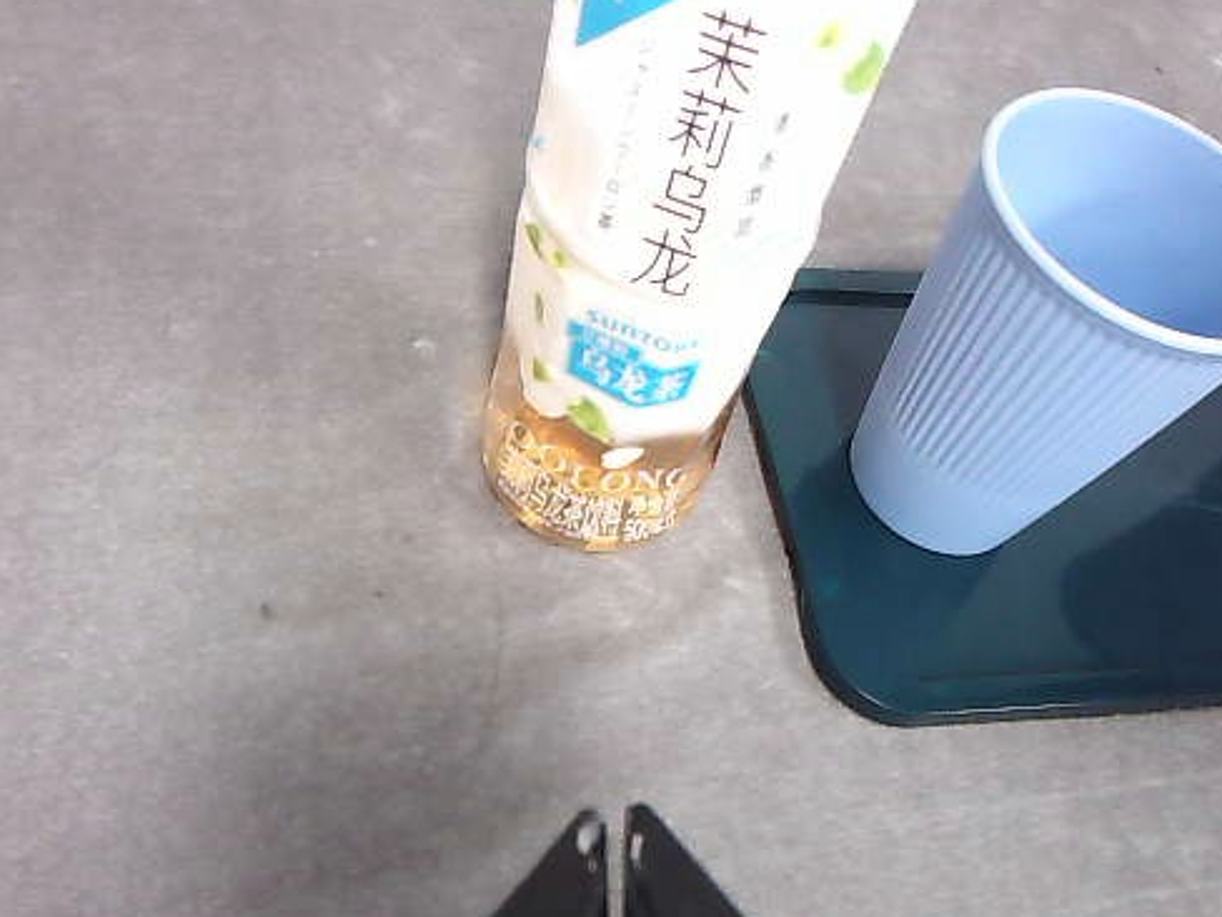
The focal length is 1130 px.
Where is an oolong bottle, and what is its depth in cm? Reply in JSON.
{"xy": [662, 246], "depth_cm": 22.4}
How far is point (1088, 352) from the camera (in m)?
0.258
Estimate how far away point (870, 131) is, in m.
0.458
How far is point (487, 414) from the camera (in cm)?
31.1
